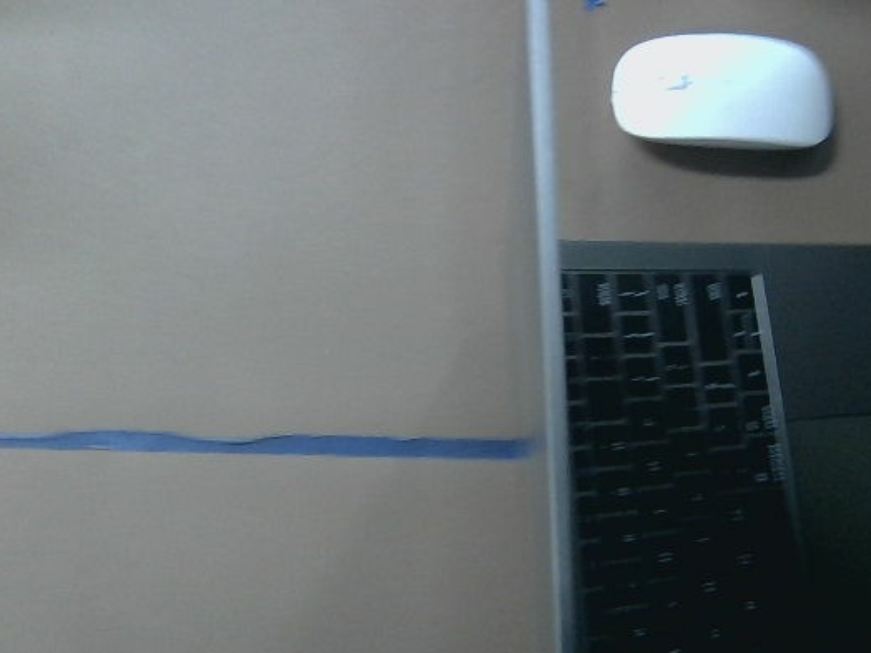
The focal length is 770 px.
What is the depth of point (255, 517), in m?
0.355
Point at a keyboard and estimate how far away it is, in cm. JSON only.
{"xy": [685, 564], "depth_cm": 34.4}
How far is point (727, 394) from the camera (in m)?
0.362
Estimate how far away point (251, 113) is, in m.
0.391
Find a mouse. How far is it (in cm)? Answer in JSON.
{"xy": [697, 90], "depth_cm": 38.3}
